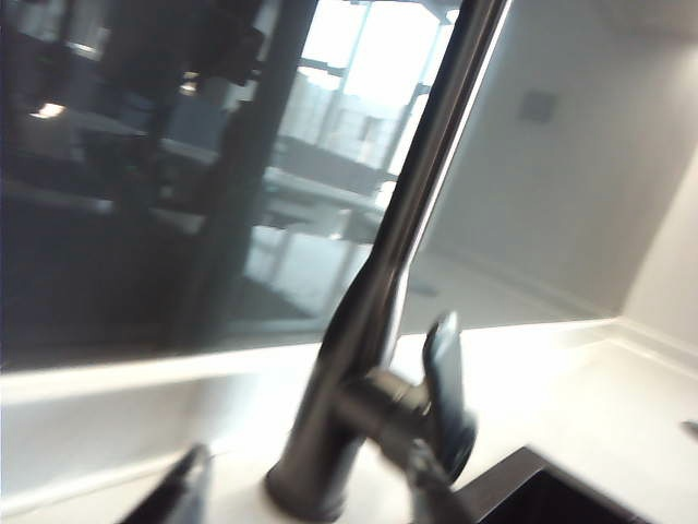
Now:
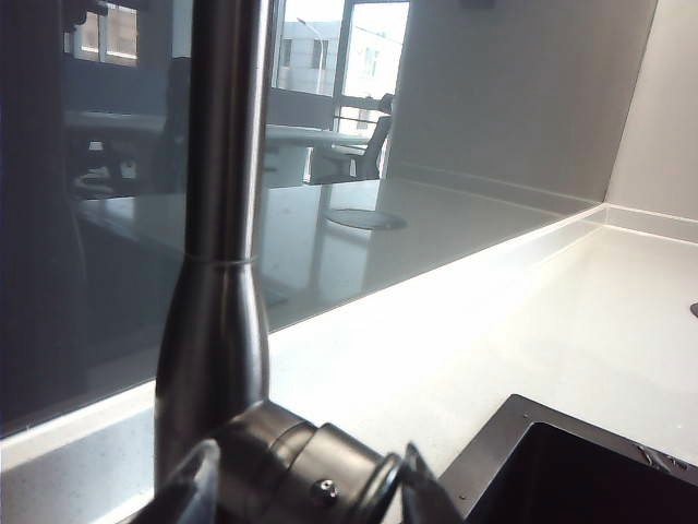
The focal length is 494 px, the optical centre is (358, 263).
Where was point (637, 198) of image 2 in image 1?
[647, 321]
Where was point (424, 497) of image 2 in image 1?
on the gripper
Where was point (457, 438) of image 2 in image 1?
[477, 465]
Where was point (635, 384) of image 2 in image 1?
[625, 468]
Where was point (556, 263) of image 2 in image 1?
[566, 359]
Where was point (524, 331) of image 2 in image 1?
[534, 404]
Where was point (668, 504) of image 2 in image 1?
out of view
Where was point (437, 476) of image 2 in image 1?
[462, 485]
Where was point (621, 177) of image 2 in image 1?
[635, 298]
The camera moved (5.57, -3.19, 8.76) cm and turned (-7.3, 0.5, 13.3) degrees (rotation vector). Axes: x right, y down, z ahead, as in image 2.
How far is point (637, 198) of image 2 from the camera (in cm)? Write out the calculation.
In image 1: (647, 321)
Lens distortion: small
Without the rotation = (647, 321) rotated by (7.3, -0.5, -13.3) degrees = (640, 191)
Shift in y = 191 - 198 = -7 px, too small to triangulate
Estimated depth: about 125.1 cm
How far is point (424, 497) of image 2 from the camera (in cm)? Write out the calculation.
In image 1: it moves with the camera, so can't triangulate
Estimated depth: about 8.1 cm
